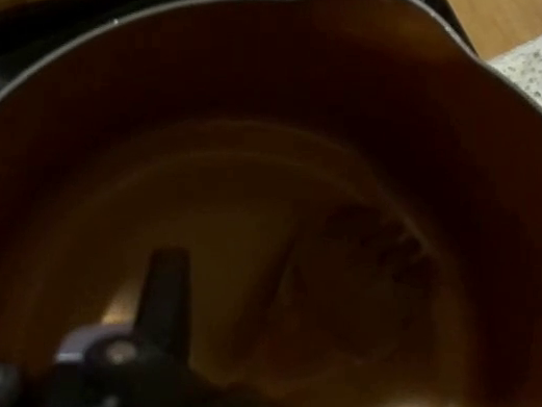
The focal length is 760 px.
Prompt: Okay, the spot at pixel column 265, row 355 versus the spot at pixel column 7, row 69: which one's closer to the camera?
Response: The spot at pixel column 265, row 355

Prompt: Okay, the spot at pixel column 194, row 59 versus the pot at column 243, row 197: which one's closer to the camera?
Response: The spot at pixel column 194, row 59

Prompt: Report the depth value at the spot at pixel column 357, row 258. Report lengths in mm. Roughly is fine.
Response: About 290 millimetres

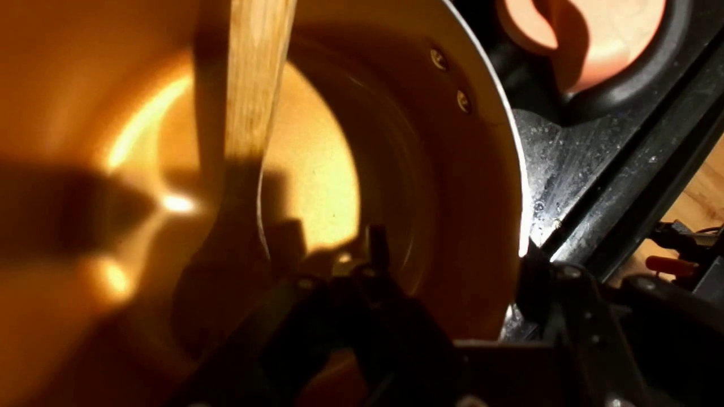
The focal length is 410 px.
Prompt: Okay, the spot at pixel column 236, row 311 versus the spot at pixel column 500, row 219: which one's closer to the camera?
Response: The spot at pixel column 500, row 219

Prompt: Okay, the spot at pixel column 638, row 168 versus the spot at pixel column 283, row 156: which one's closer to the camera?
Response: The spot at pixel column 283, row 156

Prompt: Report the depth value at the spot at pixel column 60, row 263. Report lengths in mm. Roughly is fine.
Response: About 201 millimetres

